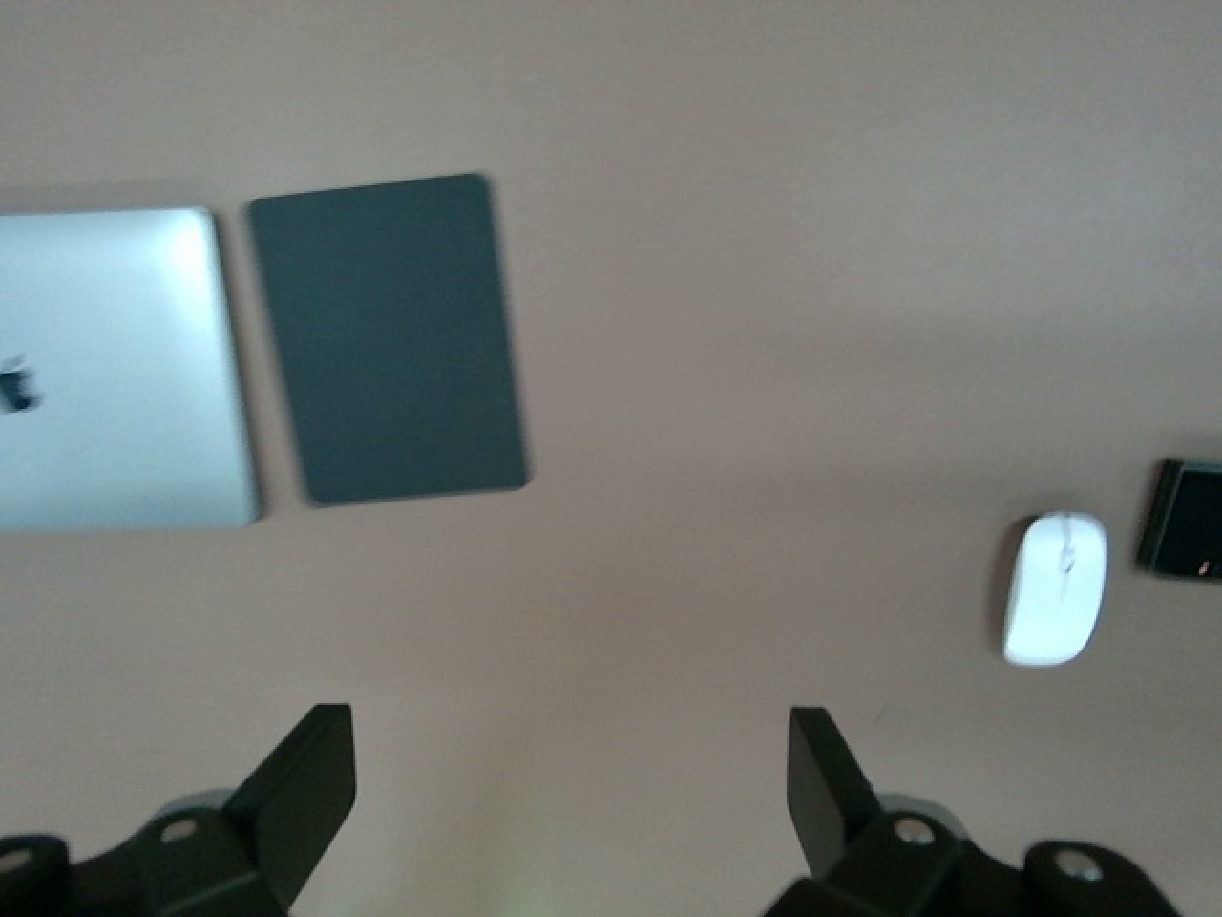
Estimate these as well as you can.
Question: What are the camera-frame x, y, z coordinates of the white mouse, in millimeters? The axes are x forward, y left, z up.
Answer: (500, -303, -60)

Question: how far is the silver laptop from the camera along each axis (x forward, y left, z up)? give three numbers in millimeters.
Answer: (493, 333, 50)

